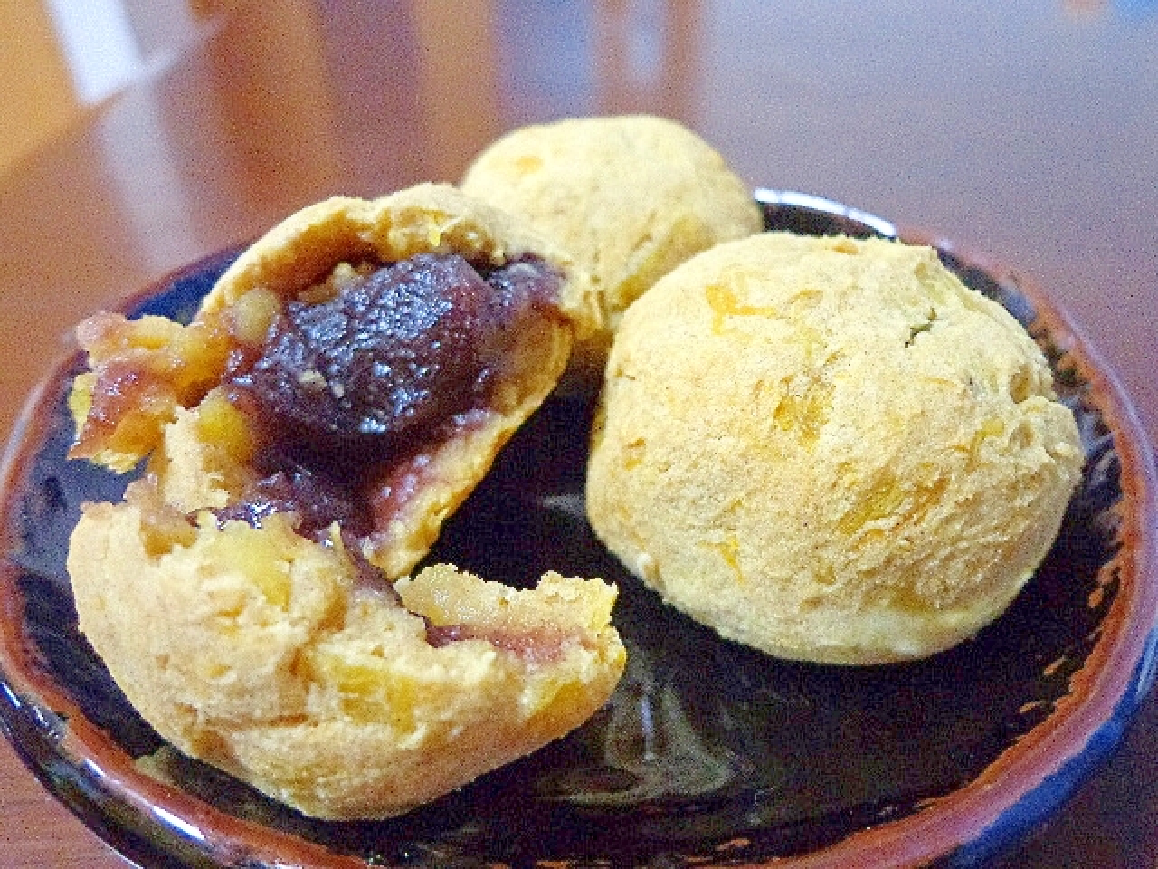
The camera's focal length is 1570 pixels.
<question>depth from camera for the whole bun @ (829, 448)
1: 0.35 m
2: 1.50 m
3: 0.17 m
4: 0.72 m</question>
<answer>3</answer>
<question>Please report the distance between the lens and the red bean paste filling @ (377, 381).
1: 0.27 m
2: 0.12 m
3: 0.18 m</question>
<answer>3</answer>
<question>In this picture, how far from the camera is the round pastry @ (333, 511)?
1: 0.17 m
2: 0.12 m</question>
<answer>1</answer>
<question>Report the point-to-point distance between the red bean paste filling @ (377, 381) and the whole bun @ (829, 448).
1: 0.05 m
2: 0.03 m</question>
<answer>1</answer>
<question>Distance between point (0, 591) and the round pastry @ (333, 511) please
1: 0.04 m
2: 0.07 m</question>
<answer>1</answer>
